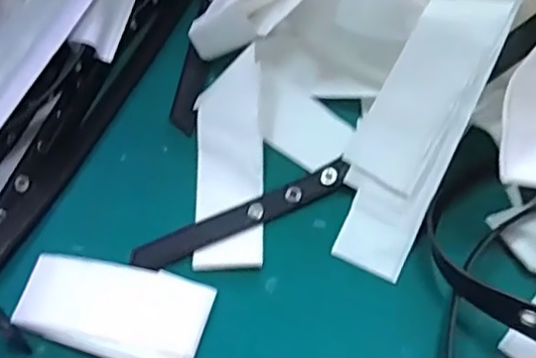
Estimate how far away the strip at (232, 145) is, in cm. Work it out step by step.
Edges: (247, 47), (247, 269)
Actual size ≈ 15.0 cm
Size in pixels = 269 - 47 = 222 px
Focal length ≈ 640 px
Distance = focal length × actual size / size in pixels = 640 × 15.0 / 222 = 43.2 cm
